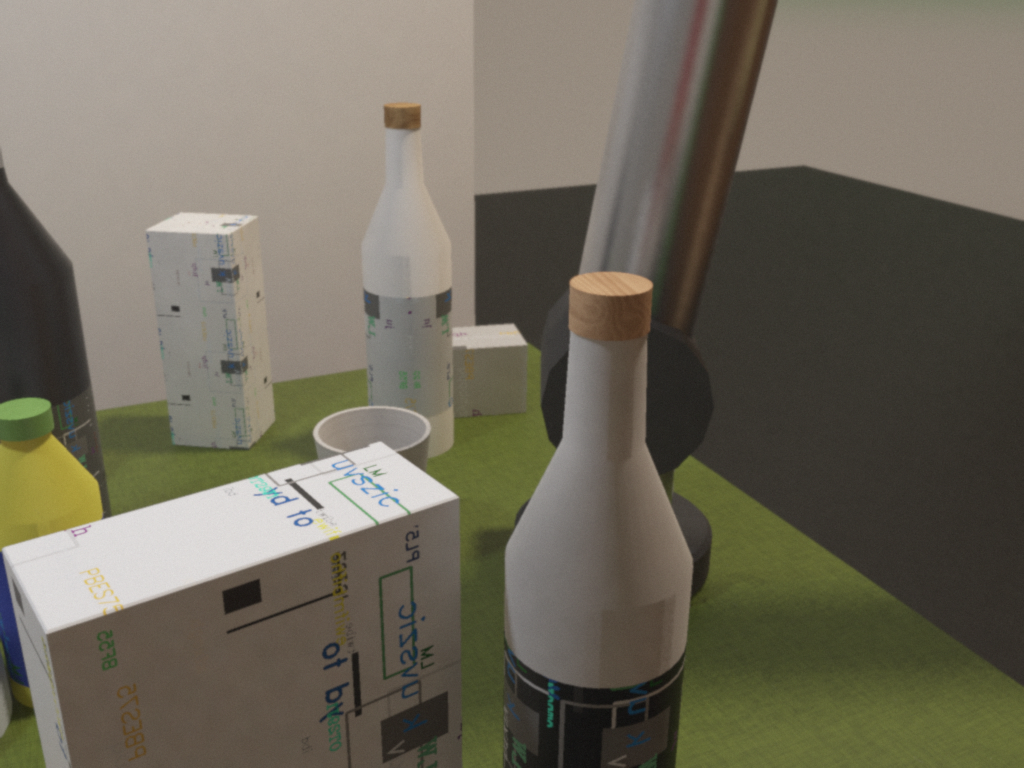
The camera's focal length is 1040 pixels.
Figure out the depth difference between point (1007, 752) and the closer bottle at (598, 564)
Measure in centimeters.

19.6cm

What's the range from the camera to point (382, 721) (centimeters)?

42.5cm

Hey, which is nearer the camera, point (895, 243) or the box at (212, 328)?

the box at (212, 328)

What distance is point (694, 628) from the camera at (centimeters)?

68.8cm

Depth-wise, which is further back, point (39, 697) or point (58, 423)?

point (58, 423)

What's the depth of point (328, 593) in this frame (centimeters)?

38.8cm

